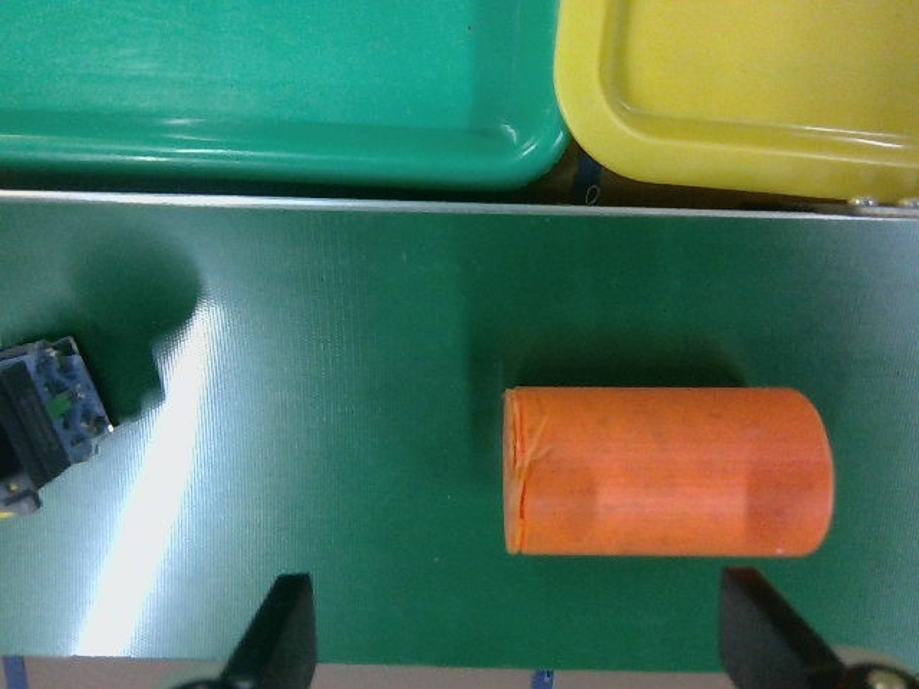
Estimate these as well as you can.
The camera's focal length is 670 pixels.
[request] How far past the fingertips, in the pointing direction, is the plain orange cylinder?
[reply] Still 1.3 centimetres.
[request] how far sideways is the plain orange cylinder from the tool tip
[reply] Around 2.8 centimetres right.
